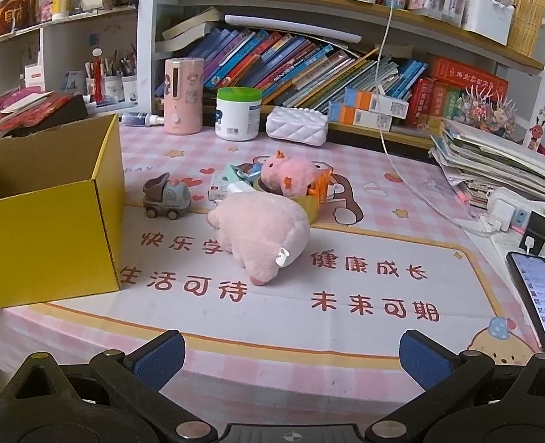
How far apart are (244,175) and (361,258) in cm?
19.8

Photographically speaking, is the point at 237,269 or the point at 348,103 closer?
the point at 237,269

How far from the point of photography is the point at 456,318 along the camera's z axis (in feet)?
0.975

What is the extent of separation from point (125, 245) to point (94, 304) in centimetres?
9.3

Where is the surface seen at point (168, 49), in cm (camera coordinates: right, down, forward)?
(-25.0, -41.3, 69.3)

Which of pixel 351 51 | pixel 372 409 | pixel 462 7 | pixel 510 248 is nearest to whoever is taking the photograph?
pixel 372 409

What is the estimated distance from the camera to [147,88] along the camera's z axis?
70.3 centimetres

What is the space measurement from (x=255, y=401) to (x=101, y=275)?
6.95 inches

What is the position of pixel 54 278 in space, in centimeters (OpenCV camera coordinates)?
(-20.2, 4.7, 25.6)

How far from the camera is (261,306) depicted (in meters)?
0.296

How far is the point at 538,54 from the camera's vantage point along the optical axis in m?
0.544

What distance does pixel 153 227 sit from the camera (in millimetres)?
385

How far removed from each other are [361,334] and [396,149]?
1.838 ft

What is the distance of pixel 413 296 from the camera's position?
32.2 centimetres

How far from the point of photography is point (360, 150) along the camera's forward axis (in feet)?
2.287

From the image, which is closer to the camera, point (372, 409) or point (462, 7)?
point (372, 409)

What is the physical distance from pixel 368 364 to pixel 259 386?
0.092 metres

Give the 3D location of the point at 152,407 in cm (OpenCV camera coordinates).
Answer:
(-2.6, 3.9, 6.0)

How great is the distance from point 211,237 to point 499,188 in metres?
0.481

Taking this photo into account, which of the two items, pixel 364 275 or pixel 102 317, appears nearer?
pixel 102 317

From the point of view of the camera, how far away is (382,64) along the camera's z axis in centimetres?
69.0

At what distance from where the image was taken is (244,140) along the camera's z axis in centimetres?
65.4

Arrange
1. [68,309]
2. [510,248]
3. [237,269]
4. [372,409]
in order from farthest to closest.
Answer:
[510,248] > [237,269] > [68,309] > [372,409]
